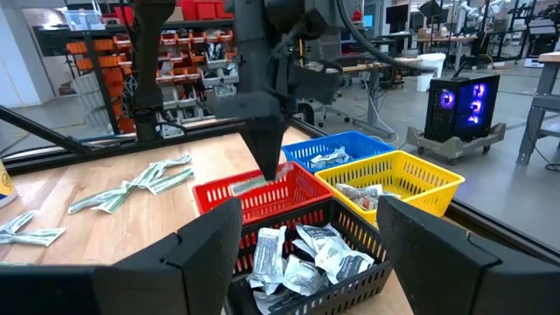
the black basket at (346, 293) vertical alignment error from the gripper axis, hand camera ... down: 5.3 in
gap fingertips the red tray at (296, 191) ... 12.1 in
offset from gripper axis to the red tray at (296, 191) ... right: 0.4 in, then down: 5.2 in
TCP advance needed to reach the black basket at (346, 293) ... 3.6 in
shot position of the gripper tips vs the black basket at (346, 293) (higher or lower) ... higher
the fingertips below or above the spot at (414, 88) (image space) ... below
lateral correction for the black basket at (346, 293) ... right
